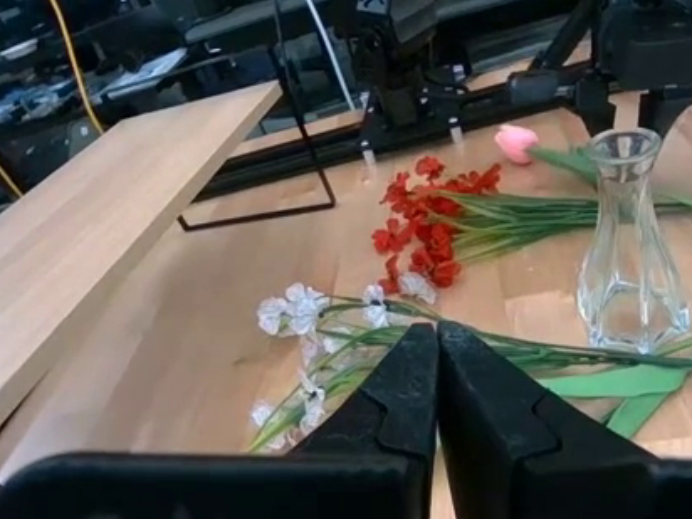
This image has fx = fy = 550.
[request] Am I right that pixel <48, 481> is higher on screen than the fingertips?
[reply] no
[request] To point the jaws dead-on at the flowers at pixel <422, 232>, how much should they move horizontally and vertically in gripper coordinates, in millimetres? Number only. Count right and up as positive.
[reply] [27, -77]
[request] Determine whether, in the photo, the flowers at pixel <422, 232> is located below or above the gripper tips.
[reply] above
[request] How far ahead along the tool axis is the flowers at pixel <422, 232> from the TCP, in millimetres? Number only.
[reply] 341
